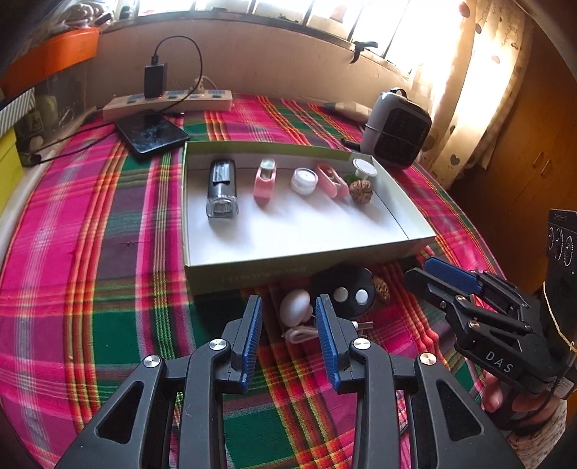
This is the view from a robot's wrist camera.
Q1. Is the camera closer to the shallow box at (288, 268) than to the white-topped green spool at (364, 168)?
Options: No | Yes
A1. Yes

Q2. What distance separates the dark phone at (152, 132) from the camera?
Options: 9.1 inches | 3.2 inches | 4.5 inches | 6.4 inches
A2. 9.1 inches

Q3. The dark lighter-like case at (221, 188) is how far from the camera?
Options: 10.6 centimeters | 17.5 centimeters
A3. 17.5 centimeters

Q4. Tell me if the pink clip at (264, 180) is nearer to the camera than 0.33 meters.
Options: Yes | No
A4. Yes

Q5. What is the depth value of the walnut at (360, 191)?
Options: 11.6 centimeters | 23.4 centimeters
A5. 23.4 centimeters

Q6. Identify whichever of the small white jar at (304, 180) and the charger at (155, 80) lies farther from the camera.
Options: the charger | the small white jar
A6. the charger

